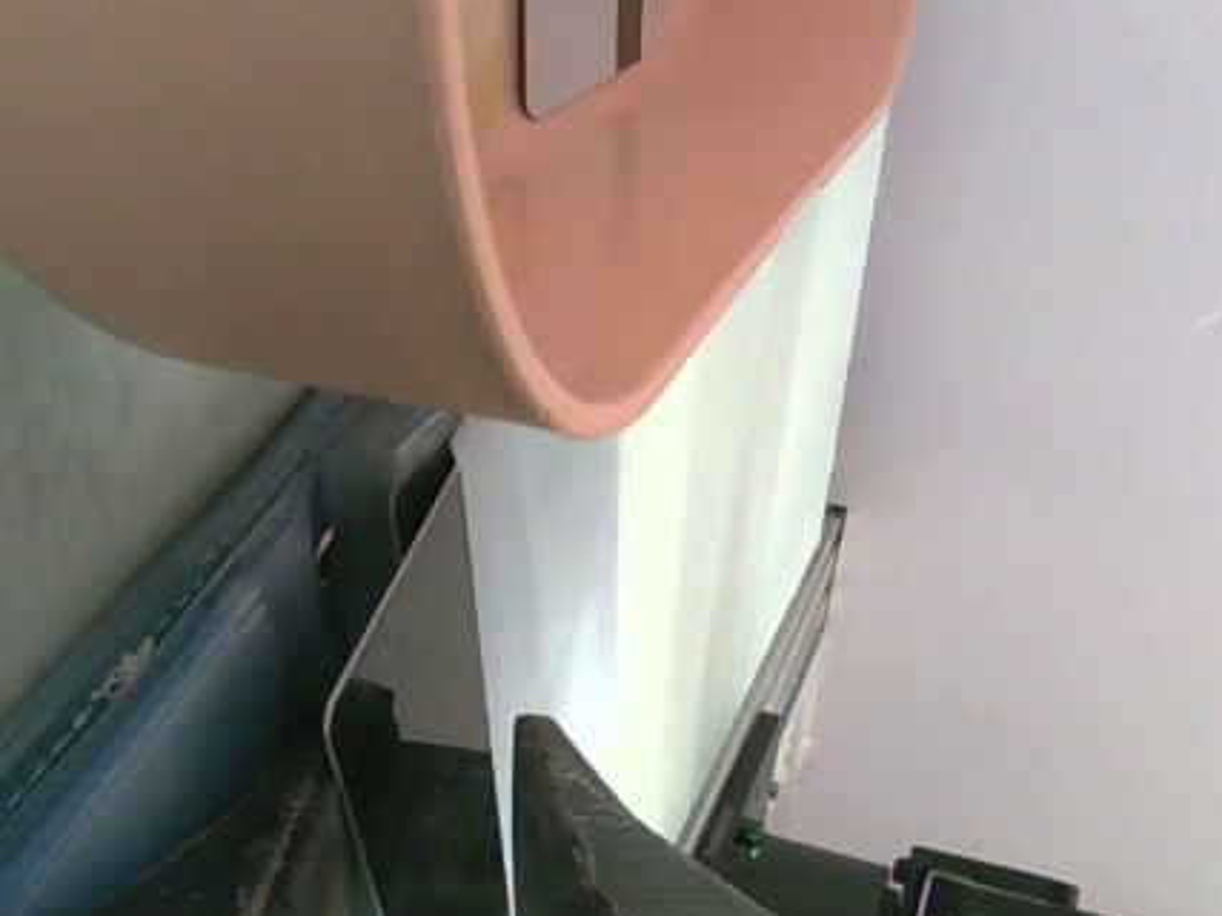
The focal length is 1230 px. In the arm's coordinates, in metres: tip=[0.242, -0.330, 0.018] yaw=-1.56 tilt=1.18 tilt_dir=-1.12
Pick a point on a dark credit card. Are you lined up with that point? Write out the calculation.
Dark credit card: pixel (427, 843)
Where the gripper would land, going straight down: (417, 735)
Gap right in the image ≈ -0.003 m
Gap up in the image ≈ -0.013 m
Image right, in the arm's axes = (cos(yaw), sin(yaw)) = (cos(-1.56), sin(-1.56)) = (0.011, -1.000)
Image up, in the arm's axes = (-sin(yaw), cos(yaw)) = (1.000, 0.011)
Move = gap right × image right + gap up × image up = -0.003 × (0.011, -1.000) + (-0.013) × (1.000, 0.011) = (-0.013, 0.003) m
Goal = tip + move = (0.242, -0.330) + (-0.013, 0.003) = (0.229, -0.327) m
Distance to move = √((-0.013)² + 0.003²) = 0.013 m
Lined up (within 0.02 m)? 0.013 < 0.02, so yes
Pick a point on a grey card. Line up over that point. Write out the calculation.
Grey card: pixel (585, 1)
Where the gripper would land, going straight down: (417, 735)
Gap right in the image ≈ 0.066 m
Gap up in the image ≈ 0.079 m
Image right, in the arm's axes = (cos(yaw), sin(yaw)) = (cos(-1.56), sin(-1.56)) = (0.011, -1.000)
Image up, in the arm's axes = (-sin(yaw), cos(yaw)) = (1.000, 0.011)
Move = gap right × image right + gap up × image up = 0.066 × (0.011, -1.000) + 0.079 × (1.000, 0.011) = (0.080, -0.065) m
Goal = tip + move = (0.242, -0.330) + (0.080, -0.065) = (0.322, -0.395) m
Distance to move = √(0.080² + (-0.065)²) = 0.103 m
Lined up to begin with (within 0.02 m)? 0.103 ≥ 0.02, so no
